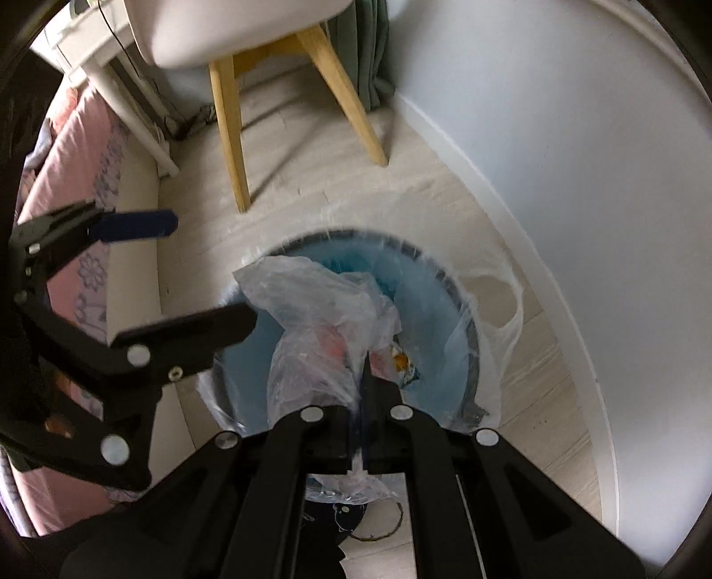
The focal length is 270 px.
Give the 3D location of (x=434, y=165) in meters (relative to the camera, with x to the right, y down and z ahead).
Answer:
(0.217, -0.342, 0.646)

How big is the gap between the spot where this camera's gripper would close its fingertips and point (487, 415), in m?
0.137

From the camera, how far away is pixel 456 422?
0.662ft

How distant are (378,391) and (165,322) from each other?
0.074m

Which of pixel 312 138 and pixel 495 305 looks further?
pixel 312 138

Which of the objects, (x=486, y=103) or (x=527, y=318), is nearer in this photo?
(x=486, y=103)

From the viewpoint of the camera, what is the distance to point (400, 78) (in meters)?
0.601

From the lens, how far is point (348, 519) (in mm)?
380

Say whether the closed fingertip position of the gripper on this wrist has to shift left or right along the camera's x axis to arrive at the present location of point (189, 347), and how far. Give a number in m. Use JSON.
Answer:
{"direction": "left", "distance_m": 0.050}

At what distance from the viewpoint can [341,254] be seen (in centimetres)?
27.6

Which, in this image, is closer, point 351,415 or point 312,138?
point 351,415

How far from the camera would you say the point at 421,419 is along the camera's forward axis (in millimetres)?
76

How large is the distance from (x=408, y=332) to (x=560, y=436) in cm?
48.3

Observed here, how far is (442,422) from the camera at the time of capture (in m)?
0.214

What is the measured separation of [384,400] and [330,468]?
0.100 ft

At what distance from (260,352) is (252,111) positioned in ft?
3.199

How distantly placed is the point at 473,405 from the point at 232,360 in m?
0.226

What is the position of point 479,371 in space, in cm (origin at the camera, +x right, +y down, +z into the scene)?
(10.4, 6.3, 20.0)

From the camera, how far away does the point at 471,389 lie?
0.201m

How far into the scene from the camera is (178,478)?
0.152 feet

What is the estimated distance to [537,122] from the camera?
12.00 inches

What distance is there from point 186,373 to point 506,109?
0.565 meters

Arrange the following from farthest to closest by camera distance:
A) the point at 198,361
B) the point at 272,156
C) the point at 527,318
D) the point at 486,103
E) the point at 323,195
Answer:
the point at 272,156, the point at 323,195, the point at 527,318, the point at 486,103, the point at 198,361

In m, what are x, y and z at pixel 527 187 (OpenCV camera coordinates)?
(0.337, -0.206, 0.416)

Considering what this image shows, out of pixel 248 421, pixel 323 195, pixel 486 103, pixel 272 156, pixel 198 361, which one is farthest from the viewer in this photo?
pixel 272 156

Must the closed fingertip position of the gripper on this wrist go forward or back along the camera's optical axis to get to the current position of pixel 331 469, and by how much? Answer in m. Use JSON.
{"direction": "back", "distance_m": 0.063}

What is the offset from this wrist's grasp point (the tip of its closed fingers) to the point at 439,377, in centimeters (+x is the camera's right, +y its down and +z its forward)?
(8.6, 4.7, 12.8)
